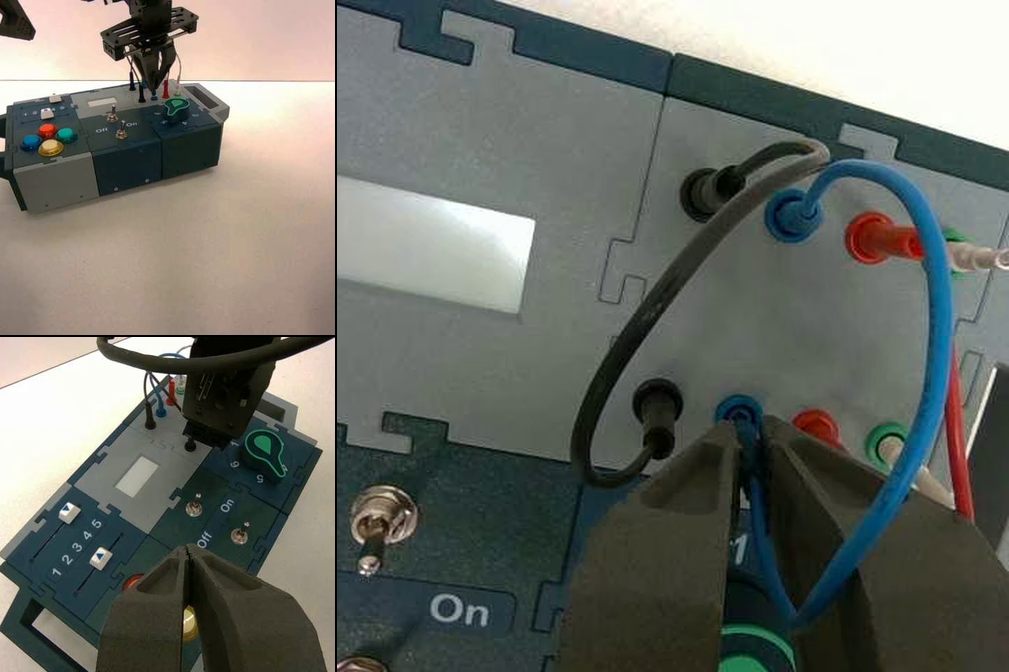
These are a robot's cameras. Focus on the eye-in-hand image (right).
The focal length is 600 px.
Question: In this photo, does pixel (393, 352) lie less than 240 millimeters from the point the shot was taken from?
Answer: Yes.

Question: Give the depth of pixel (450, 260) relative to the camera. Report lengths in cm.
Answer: 15.2 centimeters.

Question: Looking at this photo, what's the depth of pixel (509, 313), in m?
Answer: 0.156 meters.

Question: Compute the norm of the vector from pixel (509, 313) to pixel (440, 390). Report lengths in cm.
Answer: 2.8 centimeters.

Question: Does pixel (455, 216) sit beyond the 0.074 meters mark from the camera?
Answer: Yes.

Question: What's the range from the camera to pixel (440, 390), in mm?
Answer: 159 millimeters.

